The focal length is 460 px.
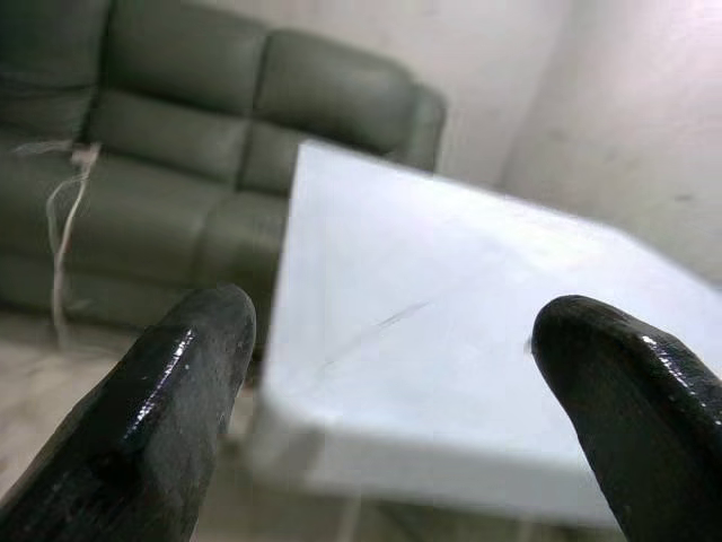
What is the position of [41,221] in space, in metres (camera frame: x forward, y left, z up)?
(0.998, 0.723, 0.104)

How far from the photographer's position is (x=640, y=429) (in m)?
0.069

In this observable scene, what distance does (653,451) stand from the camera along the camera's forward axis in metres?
0.067

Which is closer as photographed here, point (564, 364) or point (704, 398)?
point (704, 398)

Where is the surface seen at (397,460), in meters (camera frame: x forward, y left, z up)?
(0.226, -0.014, -0.095)

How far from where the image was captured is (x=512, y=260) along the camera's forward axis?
23.58 inches

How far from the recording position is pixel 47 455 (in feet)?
0.180

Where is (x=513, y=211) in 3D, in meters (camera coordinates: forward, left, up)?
(0.884, -0.281, 0.111)

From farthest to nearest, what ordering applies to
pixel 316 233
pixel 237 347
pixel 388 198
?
pixel 388 198, pixel 316 233, pixel 237 347

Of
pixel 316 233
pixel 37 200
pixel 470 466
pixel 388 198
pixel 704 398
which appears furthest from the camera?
pixel 37 200

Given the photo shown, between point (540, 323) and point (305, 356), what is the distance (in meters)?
0.190

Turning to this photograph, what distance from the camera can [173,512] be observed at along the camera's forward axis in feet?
0.216

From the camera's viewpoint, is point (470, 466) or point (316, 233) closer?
point (470, 466)

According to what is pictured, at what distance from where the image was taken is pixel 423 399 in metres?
0.267

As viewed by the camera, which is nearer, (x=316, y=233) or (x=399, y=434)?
(x=399, y=434)

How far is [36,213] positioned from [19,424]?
44.3cm

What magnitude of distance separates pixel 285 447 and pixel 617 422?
175 mm

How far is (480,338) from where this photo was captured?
0.362 metres

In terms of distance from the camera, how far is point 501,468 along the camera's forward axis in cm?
23.7

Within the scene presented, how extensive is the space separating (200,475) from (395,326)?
26.7 centimetres

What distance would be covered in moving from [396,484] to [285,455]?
0.190 ft

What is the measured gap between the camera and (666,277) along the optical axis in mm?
781

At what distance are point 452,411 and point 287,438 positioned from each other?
0.330ft
